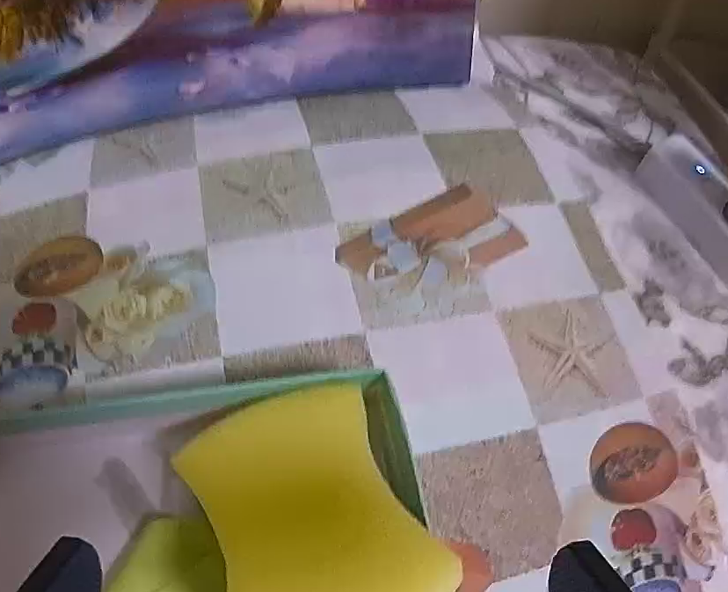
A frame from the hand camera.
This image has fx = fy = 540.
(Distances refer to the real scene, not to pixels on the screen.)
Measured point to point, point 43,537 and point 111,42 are 27.3 cm apart.
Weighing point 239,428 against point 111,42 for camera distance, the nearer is point 239,428.
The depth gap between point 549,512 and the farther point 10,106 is 6.2 cm.
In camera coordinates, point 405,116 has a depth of 33.1 cm.
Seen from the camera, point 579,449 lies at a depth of 22.8 cm.
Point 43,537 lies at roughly 18.1 cm from the camera.
